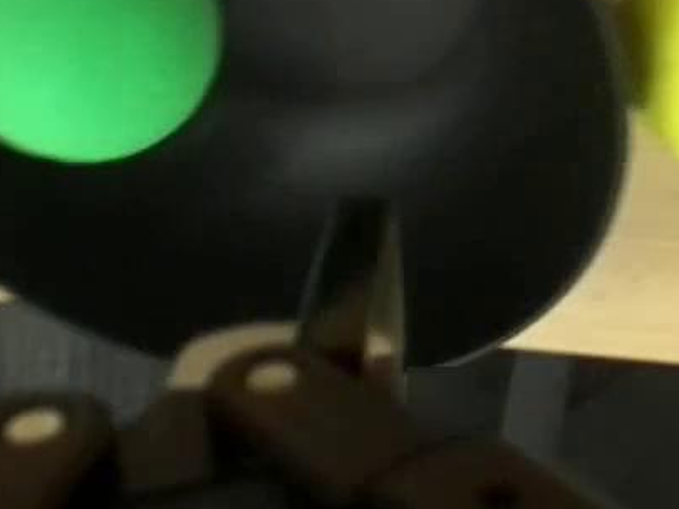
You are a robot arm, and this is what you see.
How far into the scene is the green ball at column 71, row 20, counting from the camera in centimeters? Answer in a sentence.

Relative to the camera, the green ball at column 71, row 20 sits at a depth of 25.2 cm.

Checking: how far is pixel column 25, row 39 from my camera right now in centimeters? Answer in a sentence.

Measured from the camera, pixel column 25, row 39 is 25.2 cm away.

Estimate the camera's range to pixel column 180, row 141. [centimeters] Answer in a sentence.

In this image, the depth of pixel column 180, row 141 is roughly 32.3 cm.

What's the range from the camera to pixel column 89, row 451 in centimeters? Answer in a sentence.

The camera is separated from pixel column 89, row 451 by 10.9 cm.

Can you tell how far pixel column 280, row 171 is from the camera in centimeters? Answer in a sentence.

The camera is separated from pixel column 280, row 171 by 32.1 cm.

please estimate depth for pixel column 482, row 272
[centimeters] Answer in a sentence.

Looking through the camera, pixel column 482, row 272 is about 28.3 cm away.

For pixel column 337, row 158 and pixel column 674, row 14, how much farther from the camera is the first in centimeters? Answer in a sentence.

The depth of pixel column 337, row 158 minus the depth of pixel column 674, row 14 comes out to 9.4 cm.

